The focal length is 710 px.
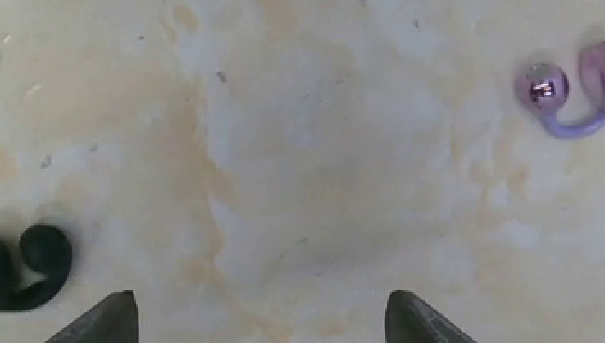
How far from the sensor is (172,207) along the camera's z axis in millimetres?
180

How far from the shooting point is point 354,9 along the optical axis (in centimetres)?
17.8

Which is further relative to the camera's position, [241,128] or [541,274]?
[541,274]

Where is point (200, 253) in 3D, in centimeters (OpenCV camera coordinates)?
(-2.7, 2.2, 18.5)

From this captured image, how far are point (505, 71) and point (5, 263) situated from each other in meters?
0.137

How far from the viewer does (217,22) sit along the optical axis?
171 millimetres

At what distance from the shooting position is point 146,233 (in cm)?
18.0

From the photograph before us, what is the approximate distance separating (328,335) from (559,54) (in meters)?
0.099

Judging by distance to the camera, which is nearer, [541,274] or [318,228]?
[318,228]

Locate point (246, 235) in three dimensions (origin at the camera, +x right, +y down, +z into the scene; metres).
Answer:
(-0.015, 0.017, 0.186)

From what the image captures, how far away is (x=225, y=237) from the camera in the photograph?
0.607 feet

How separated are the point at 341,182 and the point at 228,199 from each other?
0.099 ft

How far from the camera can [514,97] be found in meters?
0.194

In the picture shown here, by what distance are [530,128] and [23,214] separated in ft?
0.444

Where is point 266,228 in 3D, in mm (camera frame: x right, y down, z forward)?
(-10, 15, 187)

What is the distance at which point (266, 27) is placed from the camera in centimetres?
17.4

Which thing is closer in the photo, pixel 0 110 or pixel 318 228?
pixel 0 110

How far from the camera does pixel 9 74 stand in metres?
0.163

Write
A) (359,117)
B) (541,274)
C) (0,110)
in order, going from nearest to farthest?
1. (0,110)
2. (359,117)
3. (541,274)

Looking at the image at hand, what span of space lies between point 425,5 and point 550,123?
48mm

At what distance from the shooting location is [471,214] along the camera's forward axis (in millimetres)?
200

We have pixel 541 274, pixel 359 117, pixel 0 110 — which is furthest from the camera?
pixel 541 274

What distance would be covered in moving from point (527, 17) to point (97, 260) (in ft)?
0.419
